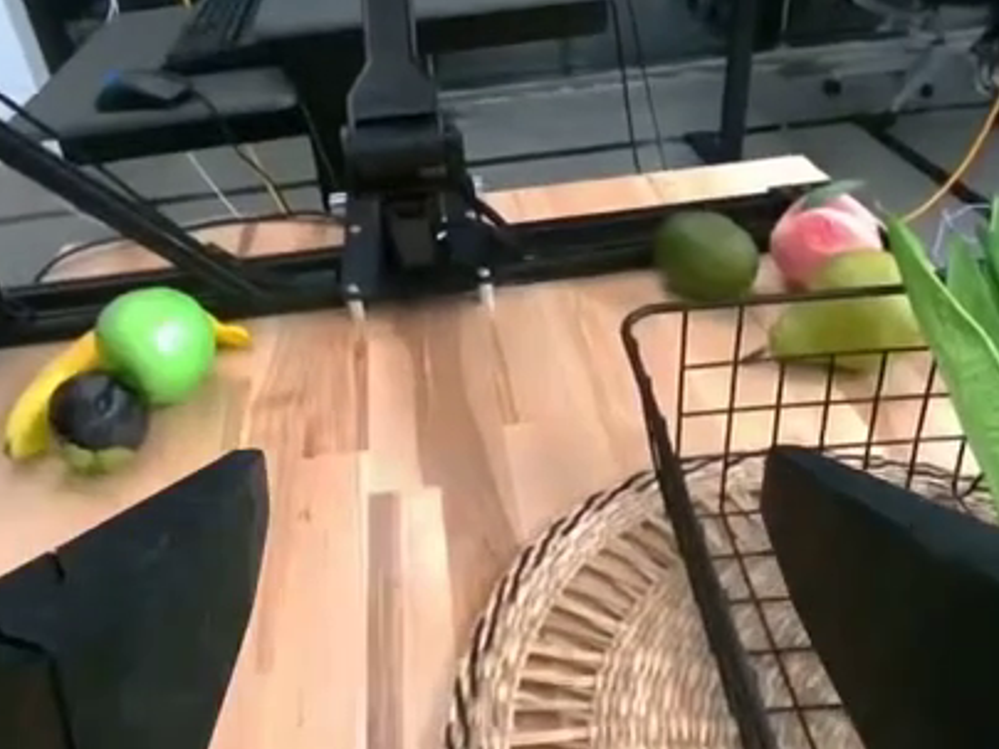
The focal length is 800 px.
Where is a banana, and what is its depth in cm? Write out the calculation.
Position in the image: (25, 441)
Edges: (12, 455), (90, 332)
Size in the image = sqrt((90 - 12)^2 + (455 - 332)^2) = 146 px
True size ≈ 9.7 cm
Depth = focal length * true size / size in the image = 800 * 9.7 / 146 = 53.2 cm
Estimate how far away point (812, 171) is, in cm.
76.6
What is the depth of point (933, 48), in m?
3.255
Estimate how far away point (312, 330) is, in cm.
63.9
